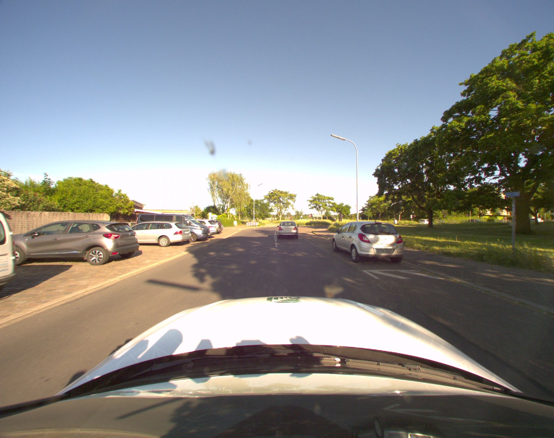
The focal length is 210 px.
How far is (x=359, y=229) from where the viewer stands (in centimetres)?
739

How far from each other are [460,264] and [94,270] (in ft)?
38.3

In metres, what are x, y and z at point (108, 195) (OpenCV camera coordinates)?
(-12.65, -1.62, 15.23)

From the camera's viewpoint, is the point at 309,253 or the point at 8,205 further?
the point at 8,205

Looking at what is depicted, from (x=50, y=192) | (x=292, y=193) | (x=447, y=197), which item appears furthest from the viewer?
(x=292, y=193)

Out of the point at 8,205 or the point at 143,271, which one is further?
the point at 8,205

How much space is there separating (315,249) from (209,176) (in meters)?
40.2

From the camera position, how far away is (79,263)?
743cm

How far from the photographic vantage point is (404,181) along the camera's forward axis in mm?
30160

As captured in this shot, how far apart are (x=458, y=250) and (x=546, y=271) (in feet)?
9.27

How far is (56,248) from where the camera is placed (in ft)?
23.4

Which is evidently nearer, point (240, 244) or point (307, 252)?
point (307, 252)

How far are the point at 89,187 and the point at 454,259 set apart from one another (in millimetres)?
21266

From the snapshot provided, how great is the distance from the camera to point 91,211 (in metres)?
14.2

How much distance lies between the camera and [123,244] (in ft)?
25.7

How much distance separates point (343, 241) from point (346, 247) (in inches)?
13.7

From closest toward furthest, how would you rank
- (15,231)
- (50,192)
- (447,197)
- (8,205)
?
(15,231) → (8,205) → (50,192) → (447,197)

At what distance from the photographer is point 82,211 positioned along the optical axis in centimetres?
1350

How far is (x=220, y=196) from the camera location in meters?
48.2

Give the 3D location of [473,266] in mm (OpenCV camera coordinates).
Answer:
(6002, 1488, 6465)

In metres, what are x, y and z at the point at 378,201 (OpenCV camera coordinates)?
(33.13, -5.27, 70.26)

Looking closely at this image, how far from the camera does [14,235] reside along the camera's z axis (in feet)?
14.0

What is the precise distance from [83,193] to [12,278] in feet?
41.4
